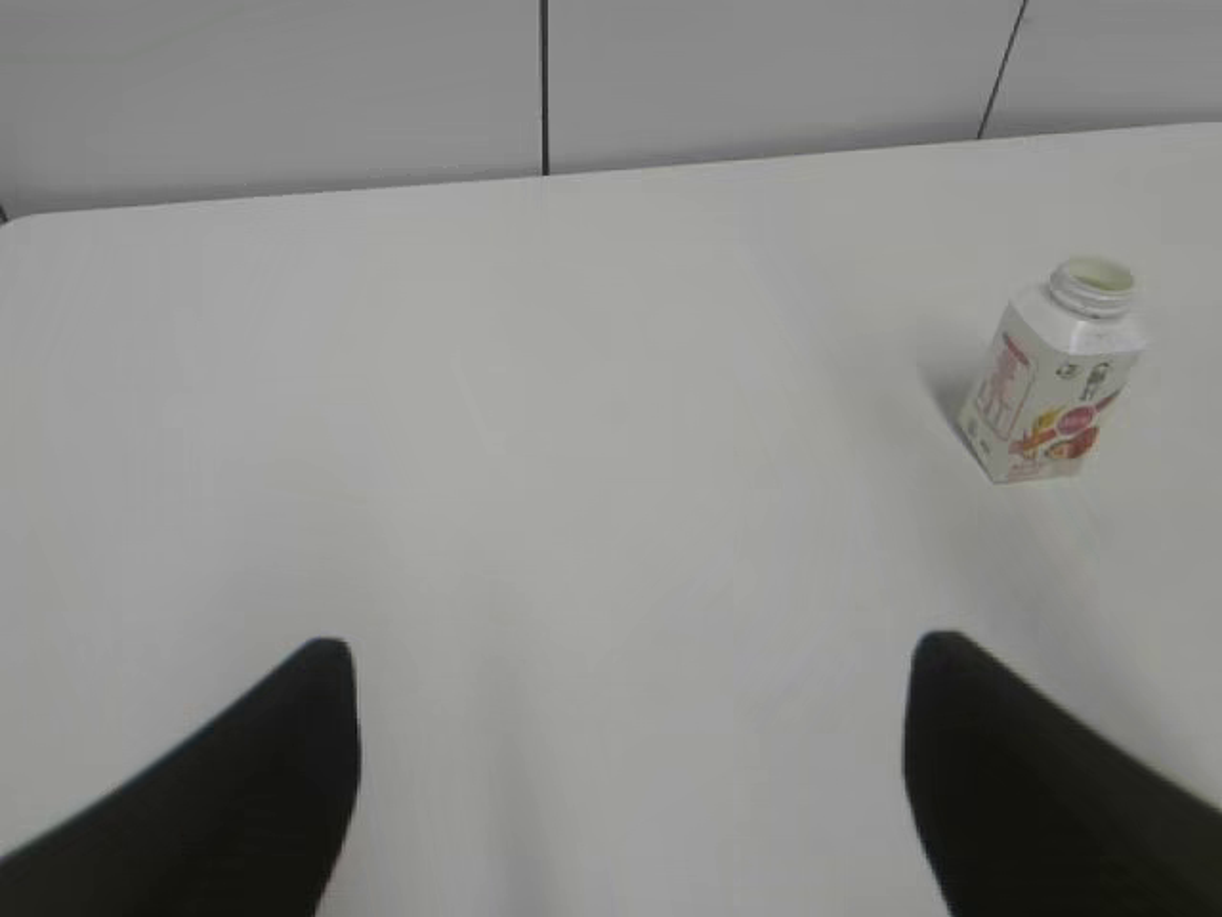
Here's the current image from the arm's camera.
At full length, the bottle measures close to 12.4 centimeters.
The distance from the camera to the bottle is 45.7 centimeters.
